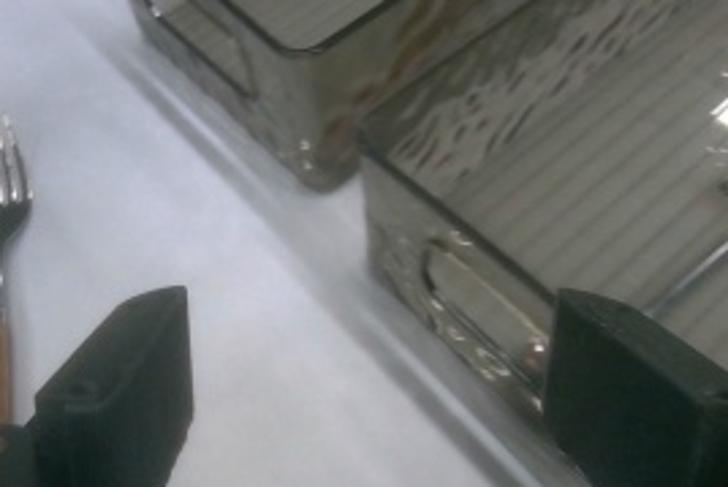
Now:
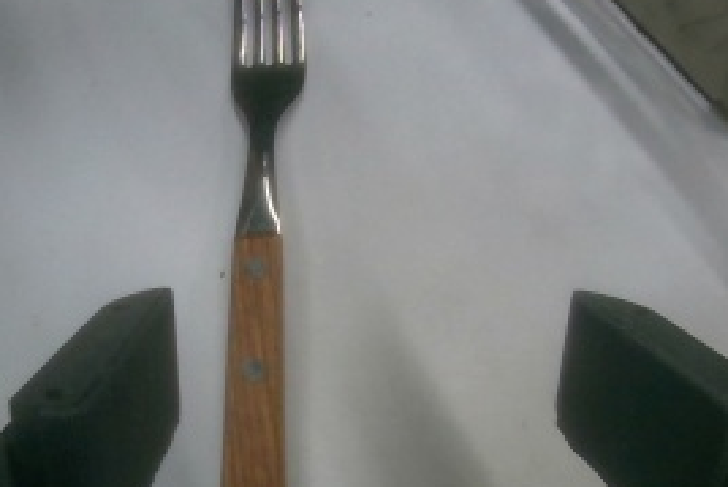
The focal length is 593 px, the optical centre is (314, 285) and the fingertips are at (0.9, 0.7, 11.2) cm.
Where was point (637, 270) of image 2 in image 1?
[253, 297]
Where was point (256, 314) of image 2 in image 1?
out of view
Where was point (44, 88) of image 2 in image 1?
out of view
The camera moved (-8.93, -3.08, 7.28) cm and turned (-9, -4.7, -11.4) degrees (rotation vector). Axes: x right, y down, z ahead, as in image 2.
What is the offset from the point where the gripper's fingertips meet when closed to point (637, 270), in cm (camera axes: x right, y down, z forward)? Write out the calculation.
Match in image 1: (253, 297)
Lens distortion: small
Without the rotation = (253, 297) rotated by (9, 4.7, 11.4) degrees = (309, 197)
Shift in x = 309 - 637 = -328 px
Pixels from centre = 309 - 314 = -5 px
Depth = (focal length · move right - pixels from centre · move ahead) / shift = (593 · (-8.93) - (-5) · 7.28) / (-328) = (-5295.49 - (-36.4)) / (-328) = -5259.09 / (-328) = 16.0 cm
Right of the camera = (x - centre x) · depth / focal length = (637 - 314) · 16.0 / 593 = 8.7 cm
Down from the camera = (y - centre y) · depth / focal length = (270 - 285) · 16.0 / 593 = -0.4 cm
Offset = (right, down, depth) - fingertips = (8.7, -0.4, 16.0) - (0.9, 0.7, 11.2) = (7.8, -1.1, 4.8) cm
Would closing now pinch that exact spot? no
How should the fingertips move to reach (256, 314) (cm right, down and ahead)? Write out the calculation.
Match in image 1: out of view, so can't triangulate
Depth ≈ 15.2 cm
Right of the camera = (x - centre x) · depth / focal length = (256 - 314) · 15.2 / 593 = -1.5 cm
Down from the camera = (y - centre y) · depth / focal length = (314 - 285) · 15.2 / 593 = 0.7 cm
Offset = (right, down, depth) - fingertips = (-1.5, 0.7, 15.2) - (0.9, 0.7, 11.2) = (-2.4, 0.0, 4.0) cm
Would closing now pinch that exact spot? no
